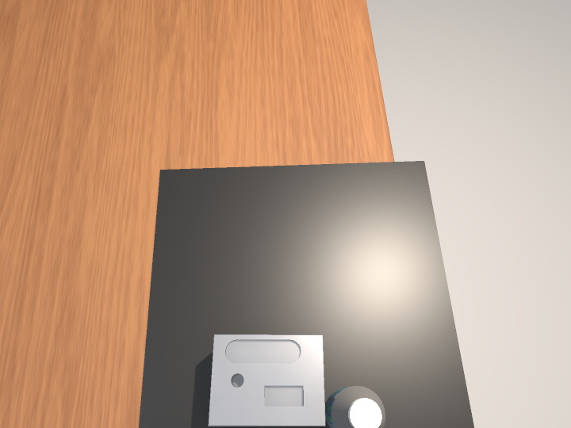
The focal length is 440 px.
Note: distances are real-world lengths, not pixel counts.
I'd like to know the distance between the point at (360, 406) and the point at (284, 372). 3.9 inches
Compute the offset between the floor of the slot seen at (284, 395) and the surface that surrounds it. 0.2 inches
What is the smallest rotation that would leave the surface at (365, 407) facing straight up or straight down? 0°
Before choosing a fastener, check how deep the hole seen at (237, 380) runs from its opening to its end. 0.8 inches
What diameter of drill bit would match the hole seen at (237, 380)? 0.6 inches
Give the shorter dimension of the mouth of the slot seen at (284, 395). 0.8 inches
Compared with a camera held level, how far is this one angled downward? 67°
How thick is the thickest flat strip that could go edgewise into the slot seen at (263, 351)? 1.0 inches
